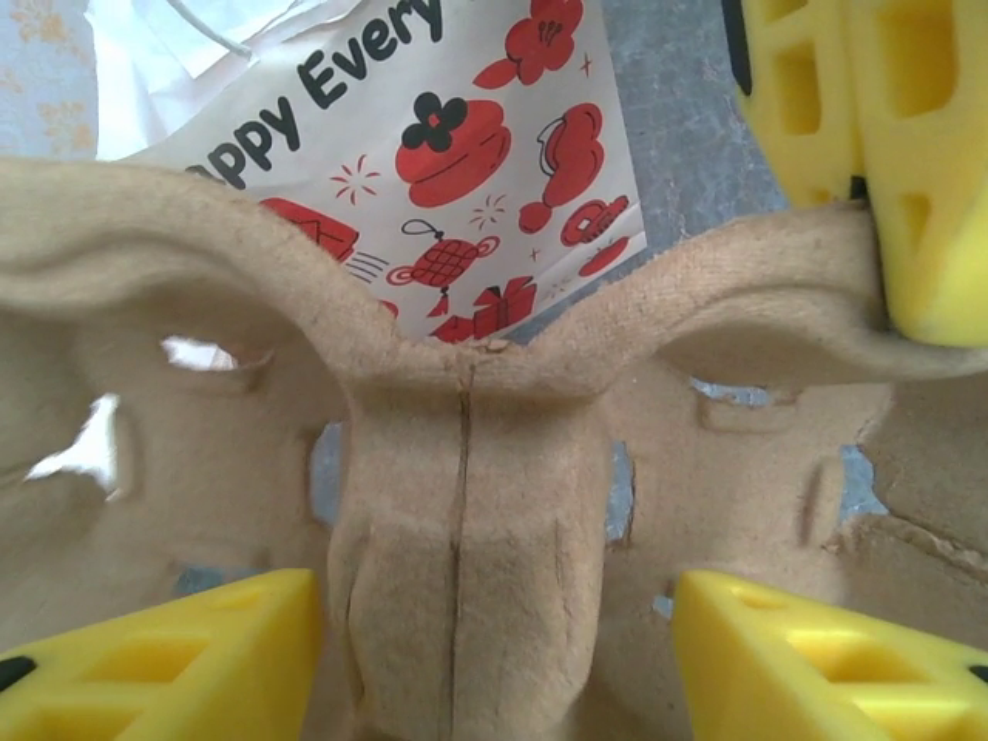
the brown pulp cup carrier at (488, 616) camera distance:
3 inches
